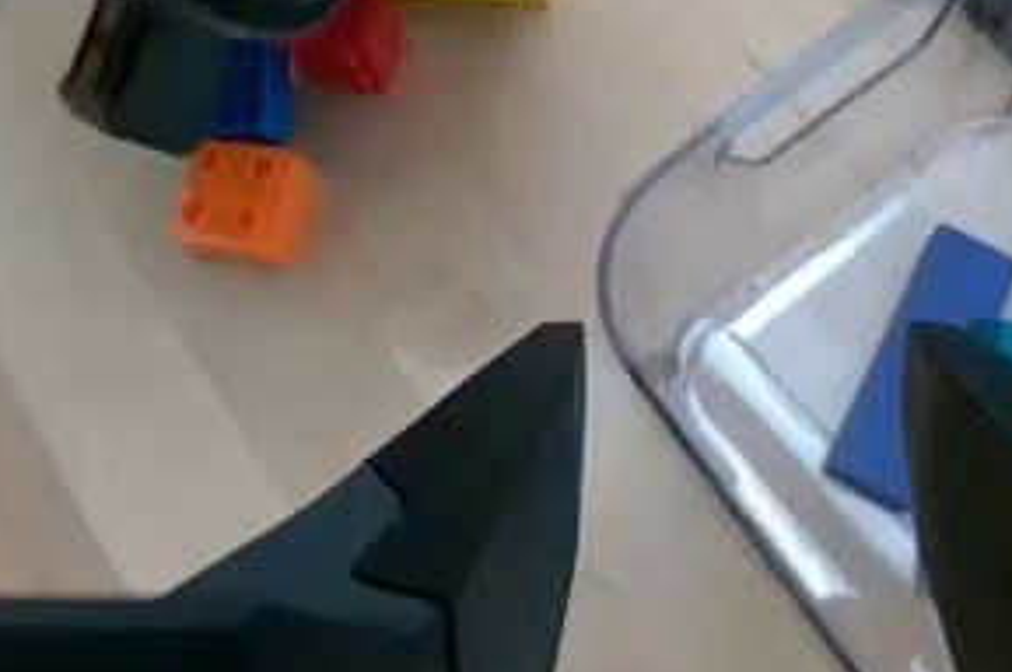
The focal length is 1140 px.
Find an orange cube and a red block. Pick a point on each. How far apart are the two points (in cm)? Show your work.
Orange cube: at (243, 194), depth ≈ 33.0 cm
Red block: at (344, 50), depth ≈ 34.2 cm
Offset across the image ≈ 5.0 cm
Depth offset = 34.2 - 33.0 = 1.2 cm
Straight-line distance = √(offset across the image² + depth offset²) = √(5.0² + 1.2²) = 5.1 cm
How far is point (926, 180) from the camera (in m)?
0.34
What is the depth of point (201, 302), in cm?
33.8
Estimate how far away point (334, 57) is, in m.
0.35
